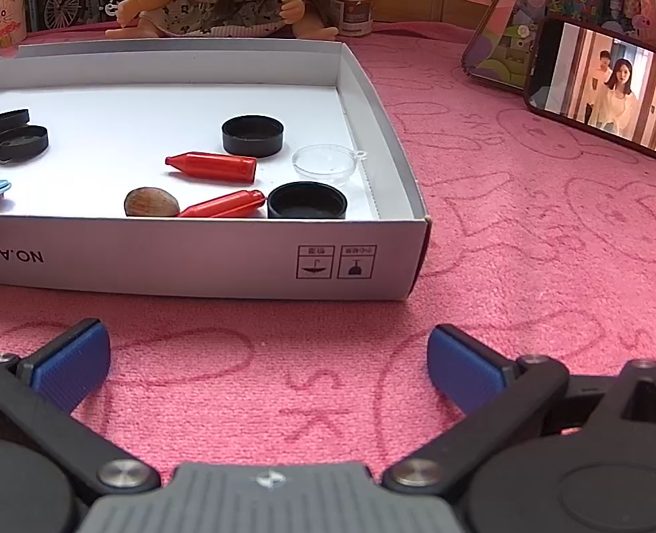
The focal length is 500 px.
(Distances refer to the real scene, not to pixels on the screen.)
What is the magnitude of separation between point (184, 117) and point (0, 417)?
25.1cm

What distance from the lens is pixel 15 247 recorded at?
150 mm

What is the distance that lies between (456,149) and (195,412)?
8.59 inches

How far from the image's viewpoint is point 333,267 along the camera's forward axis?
0.167m

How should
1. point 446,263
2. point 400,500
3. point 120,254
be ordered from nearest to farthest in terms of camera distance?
point 400,500 → point 120,254 → point 446,263

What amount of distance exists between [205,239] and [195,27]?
36.3 cm

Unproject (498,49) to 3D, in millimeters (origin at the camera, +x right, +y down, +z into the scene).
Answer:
(144, -173, 369)

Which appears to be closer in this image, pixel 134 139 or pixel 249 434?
pixel 249 434

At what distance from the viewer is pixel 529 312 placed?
0.184 m

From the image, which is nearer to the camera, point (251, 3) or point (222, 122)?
point (222, 122)

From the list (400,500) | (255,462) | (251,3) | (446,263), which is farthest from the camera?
(251,3)

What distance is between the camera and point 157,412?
0.138m

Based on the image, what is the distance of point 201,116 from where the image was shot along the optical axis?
291 mm

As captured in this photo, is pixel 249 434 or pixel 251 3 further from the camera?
pixel 251 3

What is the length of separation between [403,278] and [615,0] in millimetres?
331

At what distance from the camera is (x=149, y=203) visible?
0.192 m

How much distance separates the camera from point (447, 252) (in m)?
0.209

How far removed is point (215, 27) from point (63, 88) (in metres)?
0.172

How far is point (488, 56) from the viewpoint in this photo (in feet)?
1.230

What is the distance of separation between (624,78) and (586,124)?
4.8 centimetres

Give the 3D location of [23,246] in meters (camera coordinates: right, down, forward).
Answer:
(-0.104, -0.004, 0.150)

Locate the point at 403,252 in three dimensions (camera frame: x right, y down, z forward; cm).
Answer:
(2.5, -0.4, 16.7)

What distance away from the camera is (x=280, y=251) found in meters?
0.160
